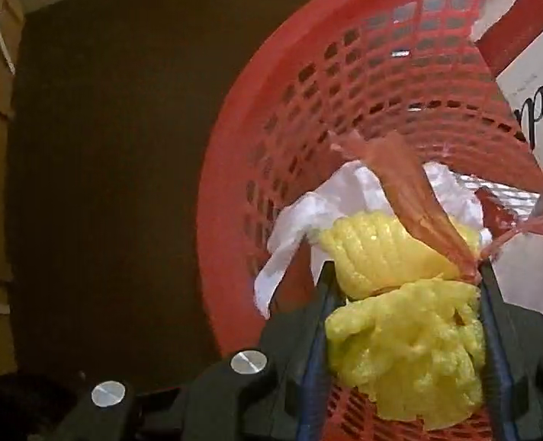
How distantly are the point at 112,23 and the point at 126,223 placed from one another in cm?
44.3

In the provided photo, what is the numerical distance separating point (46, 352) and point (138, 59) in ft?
1.840

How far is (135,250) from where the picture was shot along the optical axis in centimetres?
75.0

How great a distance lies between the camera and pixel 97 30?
35.61 inches

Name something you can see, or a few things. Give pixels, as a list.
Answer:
- crumpled yellow foam net (406, 339)
- twisted red mesh strip (422, 194)
- red plastic basket (284, 95)

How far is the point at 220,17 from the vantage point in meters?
0.867

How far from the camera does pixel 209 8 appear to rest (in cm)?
87.8

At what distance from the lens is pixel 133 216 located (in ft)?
2.517

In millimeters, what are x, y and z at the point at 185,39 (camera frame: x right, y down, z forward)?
(-181, -339, 859)

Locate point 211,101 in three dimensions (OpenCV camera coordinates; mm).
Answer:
(-111, -203, 807)

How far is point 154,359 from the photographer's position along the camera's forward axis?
0.696 metres

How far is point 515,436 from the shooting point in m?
0.062

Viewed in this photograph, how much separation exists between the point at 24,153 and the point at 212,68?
423 mm

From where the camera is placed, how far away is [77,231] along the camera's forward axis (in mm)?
778

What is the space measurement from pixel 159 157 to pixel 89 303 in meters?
0.274
